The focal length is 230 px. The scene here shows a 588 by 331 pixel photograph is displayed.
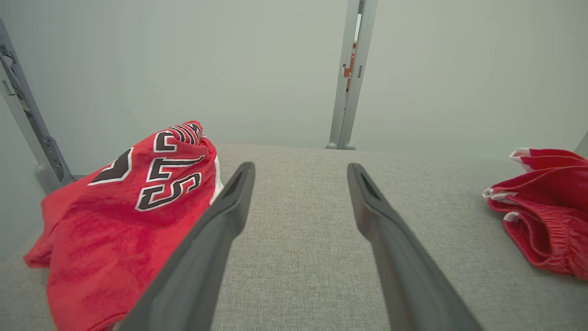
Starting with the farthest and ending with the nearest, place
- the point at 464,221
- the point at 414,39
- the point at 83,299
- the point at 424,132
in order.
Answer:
the point at 424,132, the point at 414,39, the point at 464,221, the point at 83,299

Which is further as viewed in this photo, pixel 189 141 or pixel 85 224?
pixel 189 141

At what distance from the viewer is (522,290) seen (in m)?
0.205

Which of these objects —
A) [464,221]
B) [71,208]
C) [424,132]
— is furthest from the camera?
[424,132]

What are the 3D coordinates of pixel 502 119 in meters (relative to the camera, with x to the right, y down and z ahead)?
(0.737, -0.135, 0.766)

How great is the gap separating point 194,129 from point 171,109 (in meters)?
0.536

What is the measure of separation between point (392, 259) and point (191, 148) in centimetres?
23.1

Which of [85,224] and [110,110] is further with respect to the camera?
[110,110]

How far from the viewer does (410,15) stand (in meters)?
0.611

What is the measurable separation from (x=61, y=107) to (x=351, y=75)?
948 mm

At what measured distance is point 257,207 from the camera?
288 millimetres

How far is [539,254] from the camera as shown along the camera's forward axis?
226mm

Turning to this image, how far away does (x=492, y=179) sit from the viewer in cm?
38.3

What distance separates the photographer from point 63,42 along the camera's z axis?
0.611 m

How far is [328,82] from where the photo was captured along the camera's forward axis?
2.291ft

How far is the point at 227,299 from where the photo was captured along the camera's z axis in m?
0.192

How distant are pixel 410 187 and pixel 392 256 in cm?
31.7

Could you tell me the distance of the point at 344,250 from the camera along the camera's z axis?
0.238 m

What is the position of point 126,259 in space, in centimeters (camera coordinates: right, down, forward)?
(-13.9, 8.4, 18.1)

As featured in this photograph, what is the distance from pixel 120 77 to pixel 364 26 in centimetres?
74.3

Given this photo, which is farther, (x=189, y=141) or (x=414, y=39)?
(x=414, y=39)

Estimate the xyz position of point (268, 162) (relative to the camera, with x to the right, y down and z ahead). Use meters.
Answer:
(-0.045, 0.009, 0.391)

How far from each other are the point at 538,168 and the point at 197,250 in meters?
0.376
